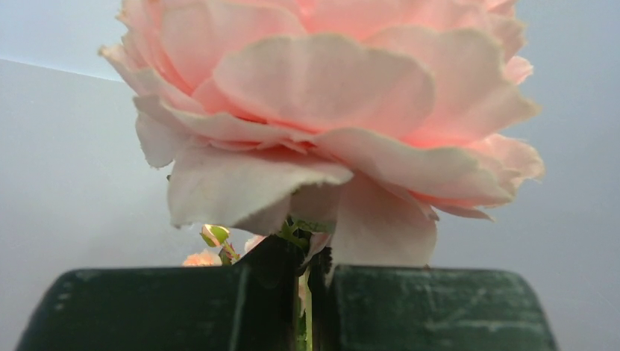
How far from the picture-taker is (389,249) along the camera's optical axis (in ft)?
0.23

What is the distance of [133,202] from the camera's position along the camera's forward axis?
0.43m

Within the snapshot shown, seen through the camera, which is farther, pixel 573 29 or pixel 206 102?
pixel 573 29

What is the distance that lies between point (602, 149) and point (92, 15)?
29.94 inches

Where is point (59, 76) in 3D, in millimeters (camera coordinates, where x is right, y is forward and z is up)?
(-265, 337, 105)

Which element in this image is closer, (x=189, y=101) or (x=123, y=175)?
(x=189, y=101)

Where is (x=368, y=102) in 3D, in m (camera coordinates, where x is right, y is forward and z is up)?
(0.011, 0.062, 0.014)

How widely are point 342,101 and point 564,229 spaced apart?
0.68 metres

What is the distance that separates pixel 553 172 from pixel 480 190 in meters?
0.64

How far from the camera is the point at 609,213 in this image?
0.53m

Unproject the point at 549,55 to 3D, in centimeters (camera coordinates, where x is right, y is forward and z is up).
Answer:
(43.4, 57.8, 21.7)

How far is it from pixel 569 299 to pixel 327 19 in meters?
0.72

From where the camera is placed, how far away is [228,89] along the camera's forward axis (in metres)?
0.06

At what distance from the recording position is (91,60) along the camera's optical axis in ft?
1.17

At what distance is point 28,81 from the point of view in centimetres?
32.0

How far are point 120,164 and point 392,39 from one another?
429 mm

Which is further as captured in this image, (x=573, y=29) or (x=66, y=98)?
(x=573, y=29)

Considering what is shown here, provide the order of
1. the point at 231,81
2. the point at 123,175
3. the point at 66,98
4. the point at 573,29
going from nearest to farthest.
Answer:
1. the point at 231,81
2. the point at 66,98
3. the point at 123,175
4. the point at 573,29

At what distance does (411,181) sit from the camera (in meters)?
0.07

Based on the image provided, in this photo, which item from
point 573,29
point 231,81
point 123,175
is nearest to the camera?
point 231,81

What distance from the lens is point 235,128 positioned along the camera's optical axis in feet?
0.21

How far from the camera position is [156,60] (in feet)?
0.22

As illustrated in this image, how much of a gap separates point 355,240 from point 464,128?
1.31 inches
